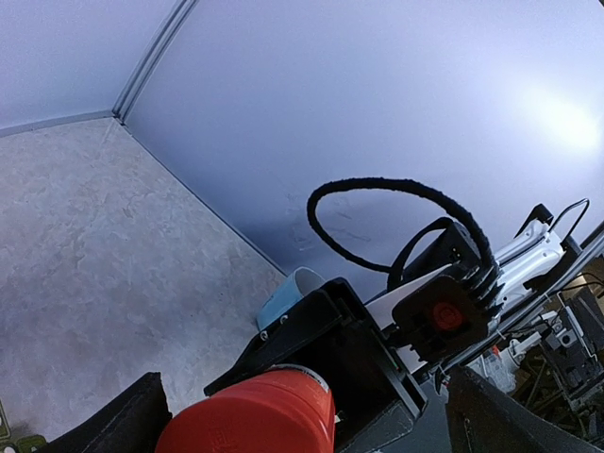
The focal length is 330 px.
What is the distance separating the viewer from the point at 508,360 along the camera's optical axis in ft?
3.581

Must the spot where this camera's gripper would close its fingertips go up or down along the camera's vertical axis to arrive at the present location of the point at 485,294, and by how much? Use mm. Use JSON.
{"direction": "up", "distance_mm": 24}

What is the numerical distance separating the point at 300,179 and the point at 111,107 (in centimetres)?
47.3

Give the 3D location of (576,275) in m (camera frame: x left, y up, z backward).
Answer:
(-0.633, -0.112, -0.587)

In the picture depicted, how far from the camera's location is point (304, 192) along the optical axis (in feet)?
2.246

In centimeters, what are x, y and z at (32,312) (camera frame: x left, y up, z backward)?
(28.8, -9.2, -26.5)

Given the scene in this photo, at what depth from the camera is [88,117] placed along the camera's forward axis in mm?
578

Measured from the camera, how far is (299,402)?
0.094 m

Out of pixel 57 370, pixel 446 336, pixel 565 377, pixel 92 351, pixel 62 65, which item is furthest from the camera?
pixel 565 377

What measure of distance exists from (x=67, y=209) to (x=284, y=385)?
1.434 feet

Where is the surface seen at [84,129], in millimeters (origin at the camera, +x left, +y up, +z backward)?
(417, 186, -524)

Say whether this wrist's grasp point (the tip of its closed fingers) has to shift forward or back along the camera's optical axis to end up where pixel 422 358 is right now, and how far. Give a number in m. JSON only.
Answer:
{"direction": "forward", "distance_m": 0.053}

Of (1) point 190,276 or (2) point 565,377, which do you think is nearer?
(1) point 190,276

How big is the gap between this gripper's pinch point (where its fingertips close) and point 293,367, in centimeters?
7.0

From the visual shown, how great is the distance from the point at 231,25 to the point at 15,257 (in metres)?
0.572

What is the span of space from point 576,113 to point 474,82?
0.245 metres

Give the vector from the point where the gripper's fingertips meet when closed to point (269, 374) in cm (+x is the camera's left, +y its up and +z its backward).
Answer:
(1.6, -1.3, -4.1)

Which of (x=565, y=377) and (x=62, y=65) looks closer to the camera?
(x=62, y=65)

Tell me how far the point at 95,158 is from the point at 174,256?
234mm

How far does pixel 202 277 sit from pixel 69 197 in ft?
0.793

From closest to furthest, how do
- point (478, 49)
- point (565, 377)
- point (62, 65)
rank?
point (62, 65), point (478, 49), point (565, 377)

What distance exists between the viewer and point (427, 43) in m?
0.531

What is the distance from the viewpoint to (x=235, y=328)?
1.545 ft

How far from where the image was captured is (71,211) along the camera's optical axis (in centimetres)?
39.3

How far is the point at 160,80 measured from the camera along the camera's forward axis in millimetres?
657

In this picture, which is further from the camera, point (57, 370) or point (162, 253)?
point (162, 253)

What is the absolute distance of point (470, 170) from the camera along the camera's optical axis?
0.596m
